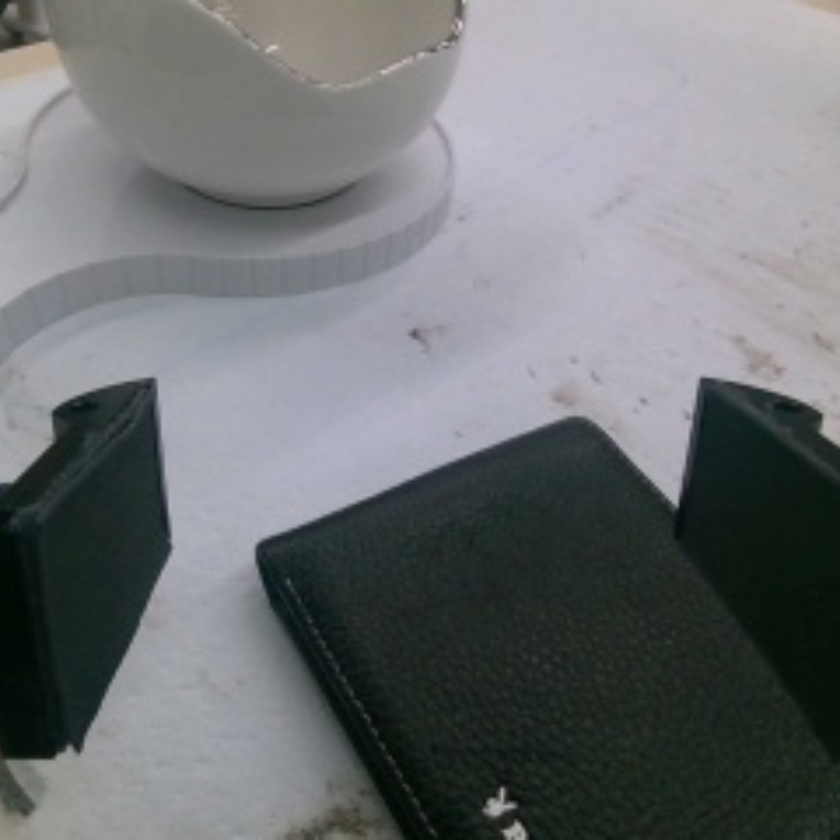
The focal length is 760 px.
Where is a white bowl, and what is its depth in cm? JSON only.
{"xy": [260, 96], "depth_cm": 21.6}
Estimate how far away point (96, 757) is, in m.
0.156
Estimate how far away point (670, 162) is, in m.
0.353
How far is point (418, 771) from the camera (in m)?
0.147
